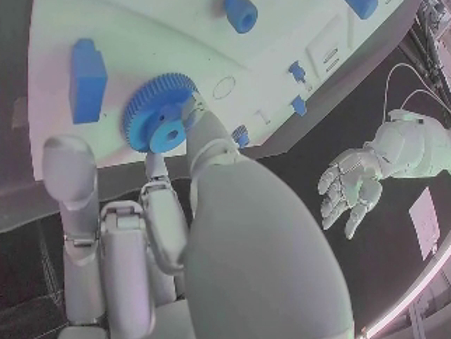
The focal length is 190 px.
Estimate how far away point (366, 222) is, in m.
0.814
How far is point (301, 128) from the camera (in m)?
0.538
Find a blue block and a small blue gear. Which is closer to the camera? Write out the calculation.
Blue block: at (88, 77), depth ≈ 5.5 cm
Small blue gear: at (151, 119), depth ≈ 11.8 cm
Depths: 5.5 < 11.8
Answer: blue block
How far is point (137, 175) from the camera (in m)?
0.207
